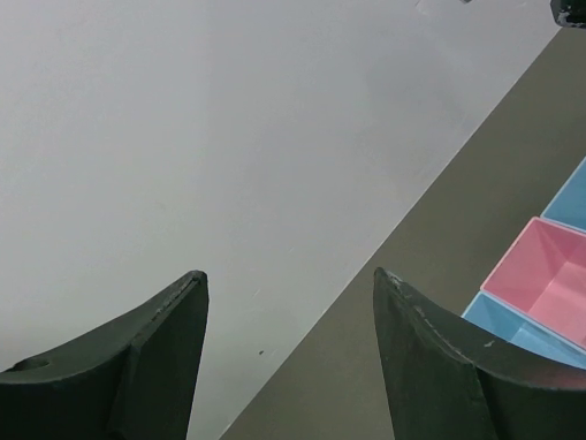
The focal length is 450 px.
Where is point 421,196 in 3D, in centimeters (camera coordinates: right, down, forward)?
(16.5, -3.0, 57.8)

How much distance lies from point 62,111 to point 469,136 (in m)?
0.47

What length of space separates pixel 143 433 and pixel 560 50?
0.64 metres

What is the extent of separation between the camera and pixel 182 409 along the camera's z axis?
0.12m

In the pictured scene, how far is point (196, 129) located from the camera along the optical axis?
44.8 centimetres

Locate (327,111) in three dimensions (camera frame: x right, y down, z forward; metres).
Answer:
(0.038, -0.119, 0.494)

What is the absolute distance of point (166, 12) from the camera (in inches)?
15.86

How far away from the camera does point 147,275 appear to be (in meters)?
0.48

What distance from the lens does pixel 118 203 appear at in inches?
17.48

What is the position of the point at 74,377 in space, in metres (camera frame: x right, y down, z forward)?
(-0.031, 0.023, 0.063)

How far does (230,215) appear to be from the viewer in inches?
19.41

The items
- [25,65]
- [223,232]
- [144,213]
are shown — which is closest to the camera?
[25,65]

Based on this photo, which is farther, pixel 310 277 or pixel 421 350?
pixel 310 277

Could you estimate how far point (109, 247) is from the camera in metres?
0.46

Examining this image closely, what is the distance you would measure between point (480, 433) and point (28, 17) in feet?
1.43

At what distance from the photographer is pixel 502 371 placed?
6.8cm

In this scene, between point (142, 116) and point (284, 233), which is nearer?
point (142, 116)

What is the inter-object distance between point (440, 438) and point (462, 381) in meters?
0.02

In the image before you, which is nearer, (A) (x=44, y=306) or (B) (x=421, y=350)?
(B) (x=421, y=350)

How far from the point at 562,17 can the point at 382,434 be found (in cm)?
37.2

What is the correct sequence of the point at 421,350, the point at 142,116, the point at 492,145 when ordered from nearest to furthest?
the point at 421,350 → the point at 142,116 → the point at 492,145

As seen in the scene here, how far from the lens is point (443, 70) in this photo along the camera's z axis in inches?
20.90

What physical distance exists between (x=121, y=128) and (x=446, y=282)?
1.192ft
